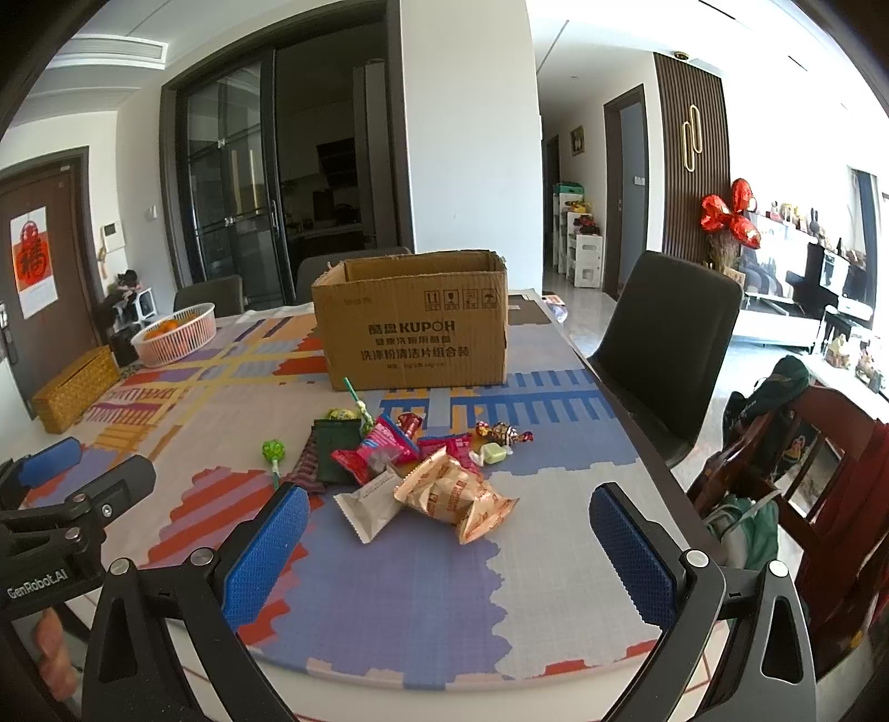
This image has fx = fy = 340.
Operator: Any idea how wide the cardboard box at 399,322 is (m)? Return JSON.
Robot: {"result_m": 0.227}
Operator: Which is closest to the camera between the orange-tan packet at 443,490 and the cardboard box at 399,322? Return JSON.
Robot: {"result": "orange-tan packet"}
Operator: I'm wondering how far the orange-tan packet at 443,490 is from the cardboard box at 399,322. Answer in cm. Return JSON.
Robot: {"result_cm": 21.9}
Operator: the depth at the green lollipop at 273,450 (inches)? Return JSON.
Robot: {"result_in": 12.6}
